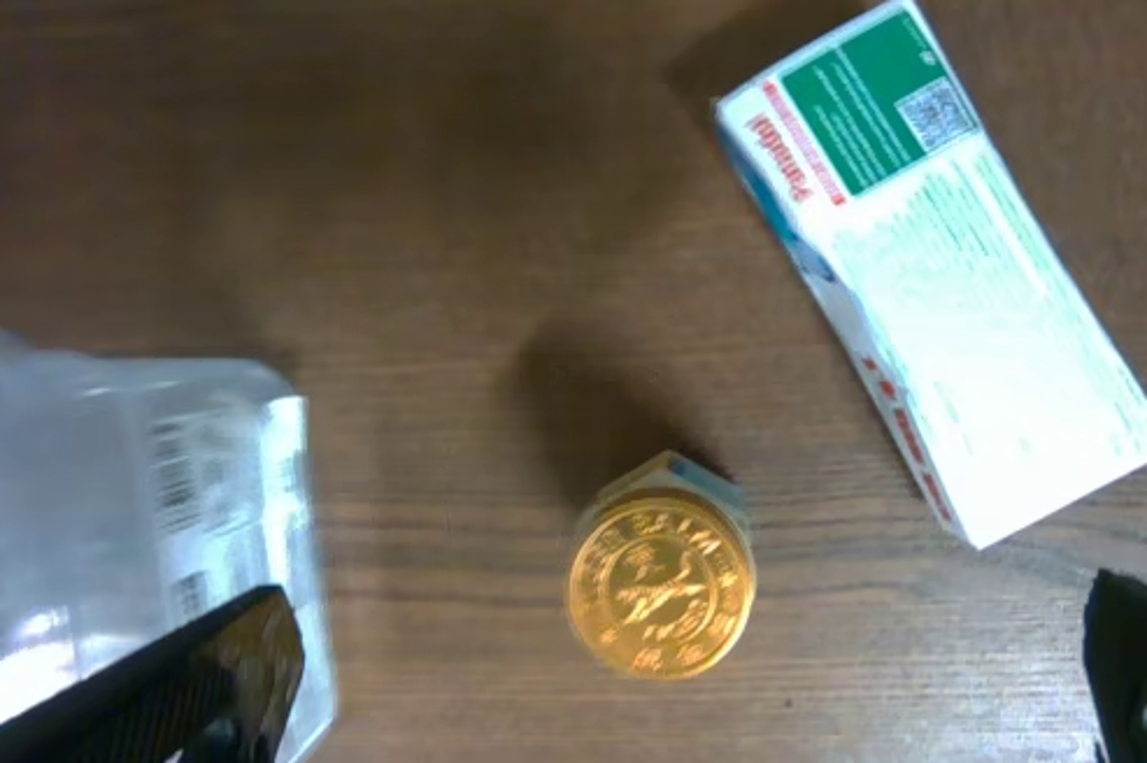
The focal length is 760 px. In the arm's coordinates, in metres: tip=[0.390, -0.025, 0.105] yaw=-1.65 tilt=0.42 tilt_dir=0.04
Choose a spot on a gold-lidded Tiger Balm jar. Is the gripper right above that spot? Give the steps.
Gold-lidded Tiger Balm jar: at (664, 566)
Spot straight below the gripper: (678, 517)
Gap right in the image ~ -0.003 m
Gap up in the image ~ -0.009 m
Image right, in the arm's axes = (cos(yaw), sin(yaw)) = (cos(-1.65), sin(-1.65)) = (-0.079, -0.997)
Image up, in the arm's axes = (-sin(yaw), cos(yaw)) = (0.997, -0.079)
Move = gap right * image right + gap up * image up = -0.003 * (-0.079, -0.997) + (-0.009) * (0.997, -0.079) = (-0.009, 0.004) m
New position = tip + move = (0.390, -0.025) + (-0.009, 0.004) = (0.381, -0.021) m
Distance to move = sqrt((-0.009)**2 + 0.004**2) = 0.010 m
Lined up (within 0.02 m)? 0.010 < 0.02, so yes
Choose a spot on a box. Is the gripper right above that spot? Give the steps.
Box: at (1022, 419)
Spot straight below the gripper: (678, 517)
Gap right in the image ~ 0.077 m
Gap up in the image ~ 0.020 m
Image right, in the arm's axes = (cos(yaw), sin(yaw)) = (cos(-1.65), sin(-1.65)) = (-0.079, -0.997)
Image up, in the arm's axes = (-sin(yaw), cos(yaw)) = (0.997, -0.079)
Move = gap right * image right + gap up * image up = 0.077 * (-0.079, -0.997) + 0.020 * (0.997, -0.079) = (0.014, -0.078) m
New position = tip + move = (0.390, -0.025) + (0.014, -0.078) = (0.404, -0.103) m
Distance to move = sqrt(0.014**2 + (-0.078)**2) = 0.079 m
Lined up (within 0.02 m)? 0.079 >= 0.02, so no
